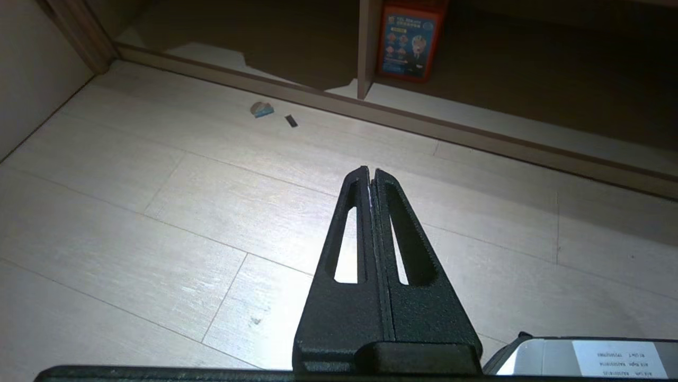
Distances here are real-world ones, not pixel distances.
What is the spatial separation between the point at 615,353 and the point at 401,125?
64.1 cm

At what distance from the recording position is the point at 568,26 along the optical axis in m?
0.99

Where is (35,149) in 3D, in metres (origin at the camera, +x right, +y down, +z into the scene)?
(-0.815, -0.117, 0.911)

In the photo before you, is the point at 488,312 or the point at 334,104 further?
the point at 334,104

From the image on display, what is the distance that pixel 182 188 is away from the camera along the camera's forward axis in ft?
2.77

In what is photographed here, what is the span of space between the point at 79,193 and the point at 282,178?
50.4cm

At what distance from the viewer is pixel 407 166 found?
0.86m

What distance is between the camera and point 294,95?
0.95 metres

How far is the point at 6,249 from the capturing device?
77.1 centimetres

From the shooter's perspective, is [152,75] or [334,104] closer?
[334,104]

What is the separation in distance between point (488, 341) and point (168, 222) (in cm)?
73.0

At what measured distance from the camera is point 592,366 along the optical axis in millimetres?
414

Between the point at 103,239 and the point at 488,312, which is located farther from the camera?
the point at 103,239

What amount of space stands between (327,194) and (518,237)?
443 millimetres

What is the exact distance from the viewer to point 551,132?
813 mm

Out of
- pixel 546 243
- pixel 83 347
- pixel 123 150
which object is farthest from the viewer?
pixel 123 150

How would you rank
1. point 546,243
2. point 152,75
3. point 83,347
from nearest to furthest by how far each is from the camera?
1. point 83,347
2. point 546,243
3. point 152,75

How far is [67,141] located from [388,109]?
867mm

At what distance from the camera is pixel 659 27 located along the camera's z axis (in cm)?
93.4

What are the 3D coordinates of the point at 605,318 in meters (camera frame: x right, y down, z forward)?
(0.524, 0.246, 0.672)

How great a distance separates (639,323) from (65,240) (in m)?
1.23

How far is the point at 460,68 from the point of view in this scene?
3.038ft

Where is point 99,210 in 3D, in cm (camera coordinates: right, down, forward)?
(-57.6, 4.1, 81.4)
